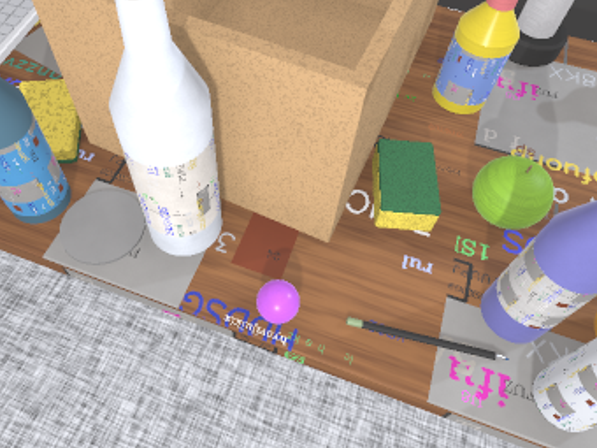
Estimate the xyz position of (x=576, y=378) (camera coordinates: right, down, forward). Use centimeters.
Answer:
(20.7, 11.4, 41.6)

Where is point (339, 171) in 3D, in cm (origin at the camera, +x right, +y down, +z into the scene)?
(3.4, -4.5, 44.1)

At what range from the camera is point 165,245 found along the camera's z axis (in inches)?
20.06

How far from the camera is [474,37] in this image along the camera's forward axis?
564 mm

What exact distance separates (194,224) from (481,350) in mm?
285

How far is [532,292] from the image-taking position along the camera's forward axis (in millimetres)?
436

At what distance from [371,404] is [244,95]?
885 millimetres

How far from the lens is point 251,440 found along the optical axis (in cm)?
107.6

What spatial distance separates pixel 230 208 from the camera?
557mm

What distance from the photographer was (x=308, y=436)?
3.574 feet

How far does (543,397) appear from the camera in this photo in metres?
0.46

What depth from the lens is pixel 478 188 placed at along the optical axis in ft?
1.78

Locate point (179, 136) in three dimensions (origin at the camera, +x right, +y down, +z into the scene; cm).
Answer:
(-8.7, -6.4, 37.1)

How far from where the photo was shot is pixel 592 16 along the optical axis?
1.05 meters
